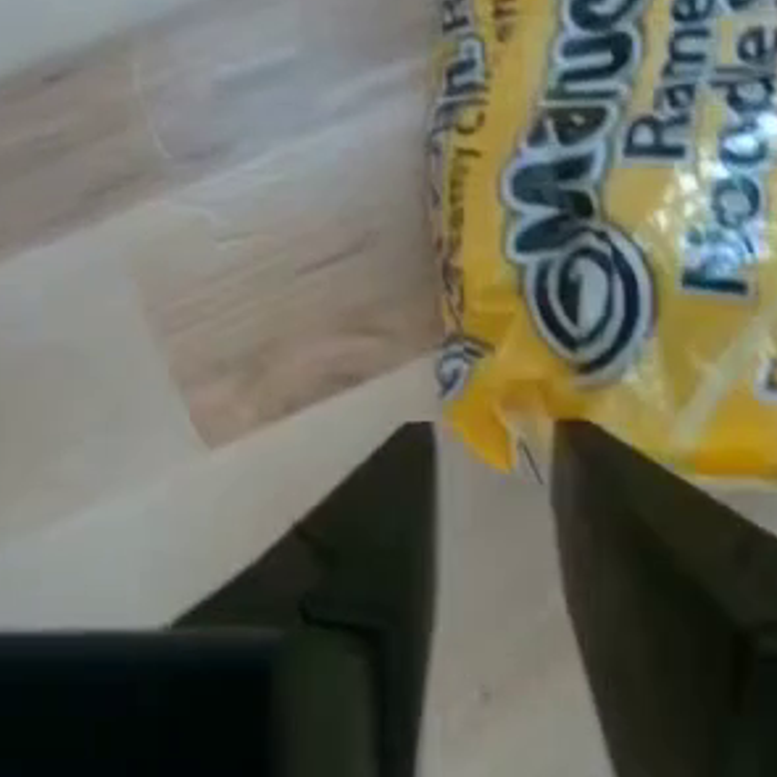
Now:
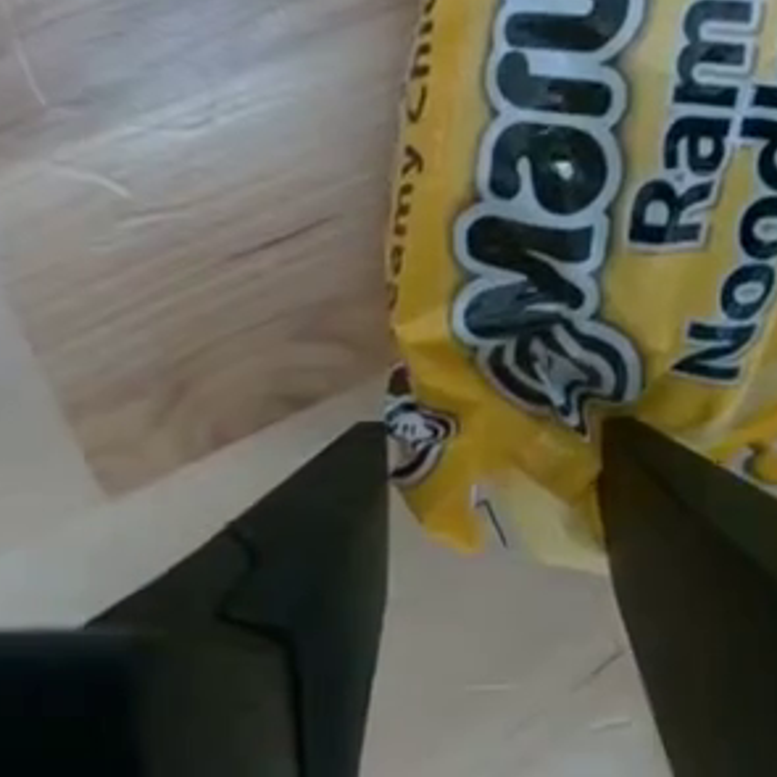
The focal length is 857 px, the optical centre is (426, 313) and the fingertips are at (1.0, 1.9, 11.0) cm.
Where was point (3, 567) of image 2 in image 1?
[125, 504]
